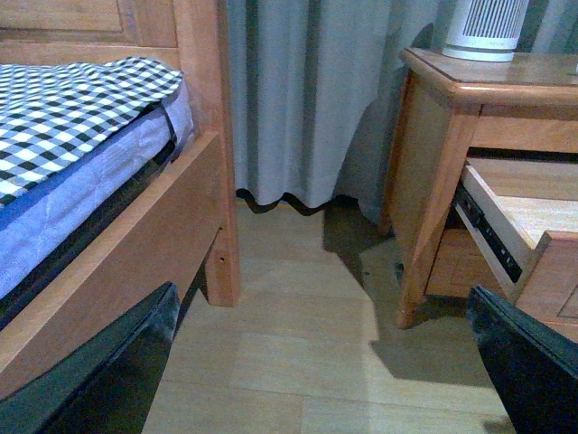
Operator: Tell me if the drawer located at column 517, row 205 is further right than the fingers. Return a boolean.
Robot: True
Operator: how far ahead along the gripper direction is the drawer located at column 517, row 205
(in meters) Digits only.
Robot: 0.321
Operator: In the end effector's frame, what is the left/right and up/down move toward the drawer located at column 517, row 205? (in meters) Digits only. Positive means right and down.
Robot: 0.278, 0.137
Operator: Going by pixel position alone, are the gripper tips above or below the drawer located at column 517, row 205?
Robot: Below
